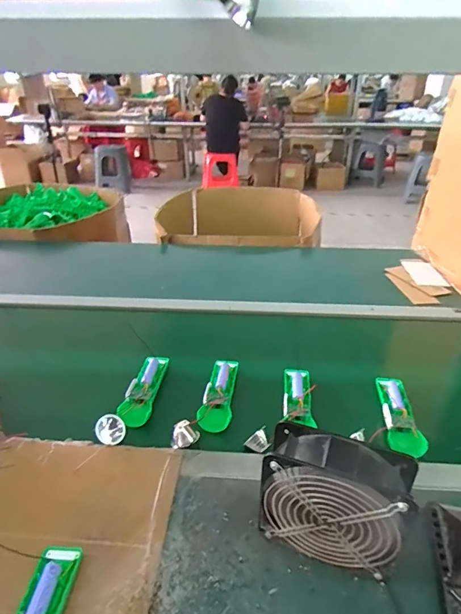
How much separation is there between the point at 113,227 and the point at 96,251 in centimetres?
26.7

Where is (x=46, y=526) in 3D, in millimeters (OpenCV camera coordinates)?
(-211, 251, 467)

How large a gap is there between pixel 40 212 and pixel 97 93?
1.51 meters

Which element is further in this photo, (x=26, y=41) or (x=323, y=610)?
(x=323, y=610)

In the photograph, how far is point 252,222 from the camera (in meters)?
1.58

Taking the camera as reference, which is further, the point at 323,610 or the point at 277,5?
the point at 323,610

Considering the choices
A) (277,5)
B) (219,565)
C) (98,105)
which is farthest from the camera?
(98,105)

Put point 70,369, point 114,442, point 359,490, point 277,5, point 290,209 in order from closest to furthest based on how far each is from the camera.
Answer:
point 277,5 → point 359,490 → point 114,442 → point 70,369 → point 290,209

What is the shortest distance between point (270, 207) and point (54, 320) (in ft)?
3.24

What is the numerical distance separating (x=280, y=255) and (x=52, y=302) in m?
0.62

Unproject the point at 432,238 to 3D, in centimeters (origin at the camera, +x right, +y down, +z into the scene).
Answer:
(52.8, -17.9, 106.7)

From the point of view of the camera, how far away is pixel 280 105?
2.46 m

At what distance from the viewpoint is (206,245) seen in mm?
1190

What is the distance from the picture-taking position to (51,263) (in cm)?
100.6

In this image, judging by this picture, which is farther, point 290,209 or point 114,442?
point 290,209

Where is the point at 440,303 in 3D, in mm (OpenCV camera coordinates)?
(465, -7, 906)

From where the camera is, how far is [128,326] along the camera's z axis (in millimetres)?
816

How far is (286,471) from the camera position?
1.333 ft

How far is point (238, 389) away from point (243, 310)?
0.918 ft

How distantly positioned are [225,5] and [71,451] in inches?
20.59

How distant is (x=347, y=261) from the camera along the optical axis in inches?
44.46

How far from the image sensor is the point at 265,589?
42.7 cm

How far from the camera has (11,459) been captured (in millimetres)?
523
